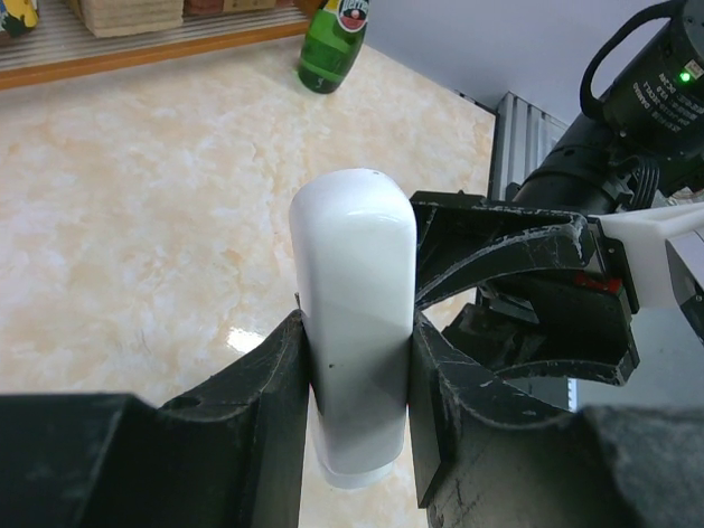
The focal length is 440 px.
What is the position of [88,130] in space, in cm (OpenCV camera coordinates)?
(-26.3, -13.4, 43.5)

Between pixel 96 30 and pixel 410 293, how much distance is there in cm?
49.5

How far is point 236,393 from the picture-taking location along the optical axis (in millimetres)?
79

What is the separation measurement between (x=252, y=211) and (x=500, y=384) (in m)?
0.41

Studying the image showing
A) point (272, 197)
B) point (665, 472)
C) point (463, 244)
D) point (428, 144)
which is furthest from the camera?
point (428, 144)

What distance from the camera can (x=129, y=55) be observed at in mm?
444

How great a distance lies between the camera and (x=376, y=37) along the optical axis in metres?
0.71

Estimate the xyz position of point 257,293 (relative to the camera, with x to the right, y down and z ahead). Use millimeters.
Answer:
(-91, 29, 426)

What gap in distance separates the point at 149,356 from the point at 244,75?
0.36 metres

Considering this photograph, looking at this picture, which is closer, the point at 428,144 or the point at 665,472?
the point at 665,472

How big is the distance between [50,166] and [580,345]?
1.503 feet

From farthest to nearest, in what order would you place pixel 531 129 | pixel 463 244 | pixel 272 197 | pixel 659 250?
pixel 531 129 → pixel 272 197 → pixel 463 244 → pixel 659 250

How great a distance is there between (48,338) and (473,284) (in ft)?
1.09

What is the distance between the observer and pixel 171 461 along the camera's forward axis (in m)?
0.05

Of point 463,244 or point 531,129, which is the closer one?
point 463,244

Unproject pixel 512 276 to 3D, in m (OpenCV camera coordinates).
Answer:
(0.087, 0.007, 0.237)

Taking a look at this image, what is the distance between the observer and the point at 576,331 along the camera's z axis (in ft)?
0.76

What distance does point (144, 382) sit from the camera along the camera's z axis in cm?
35.6

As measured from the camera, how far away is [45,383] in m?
0.33

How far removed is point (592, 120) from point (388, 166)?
338mm

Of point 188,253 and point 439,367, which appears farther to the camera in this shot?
point 188,253

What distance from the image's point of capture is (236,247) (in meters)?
0.44

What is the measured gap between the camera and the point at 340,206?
0.351ft
